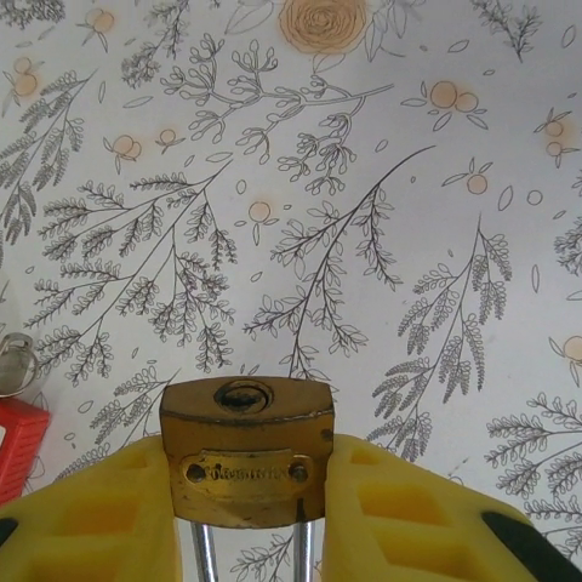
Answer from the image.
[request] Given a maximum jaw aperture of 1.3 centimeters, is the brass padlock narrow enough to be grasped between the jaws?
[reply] No.
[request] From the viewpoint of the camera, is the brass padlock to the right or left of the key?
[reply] Right.
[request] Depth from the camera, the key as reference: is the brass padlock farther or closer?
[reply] Closer.
